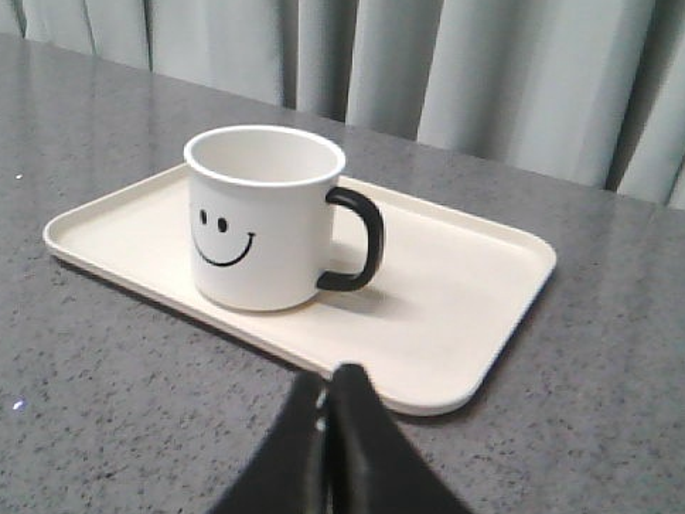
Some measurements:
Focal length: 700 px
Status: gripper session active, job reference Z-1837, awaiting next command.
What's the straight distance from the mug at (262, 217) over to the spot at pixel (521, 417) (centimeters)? Around 16.9 cm.
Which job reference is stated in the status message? The job reference stated in the status message is Z-1837.
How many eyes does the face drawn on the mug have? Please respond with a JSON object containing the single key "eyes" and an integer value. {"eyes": 2}
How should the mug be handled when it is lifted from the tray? It should be grasped securely and kept upright, taking care not to knock it against the tray.
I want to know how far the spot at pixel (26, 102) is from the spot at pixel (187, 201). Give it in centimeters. Around 29.2 cm.
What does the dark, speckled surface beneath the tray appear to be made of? Stone or a stone-like material
